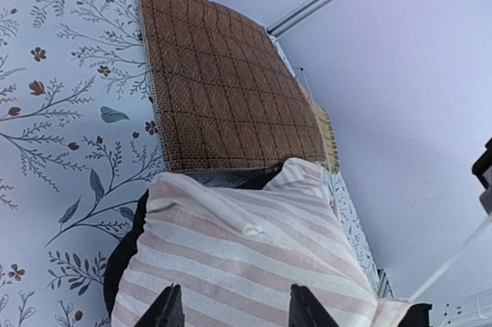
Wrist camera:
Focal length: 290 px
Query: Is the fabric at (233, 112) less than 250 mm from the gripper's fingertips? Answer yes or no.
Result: no
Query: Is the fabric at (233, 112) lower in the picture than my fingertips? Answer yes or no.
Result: no
